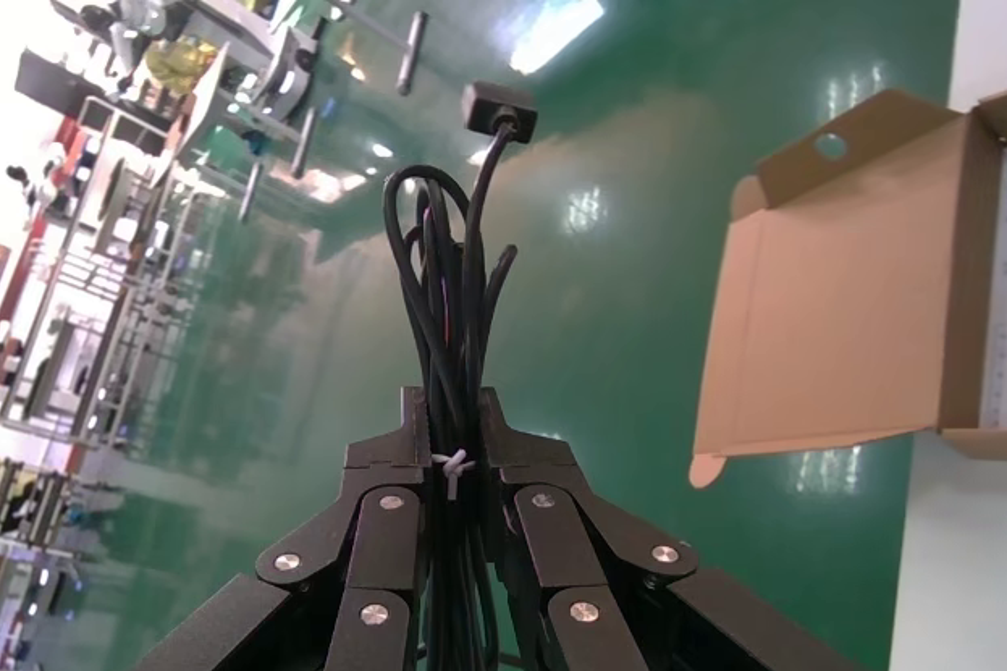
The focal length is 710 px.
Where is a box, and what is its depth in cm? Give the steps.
Pixel: (846, 354)
Edge pixels: (888, 91), (888, 435)
Size in the image = 435 − 91 = 344 px
Real size ≈ 24.6 cm
Distance = focal length × real size / size in the image = 710 × 24.6 / 344 = 50.8 cm
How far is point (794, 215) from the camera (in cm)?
60.1
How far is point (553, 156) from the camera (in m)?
2.096
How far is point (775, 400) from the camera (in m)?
0.566
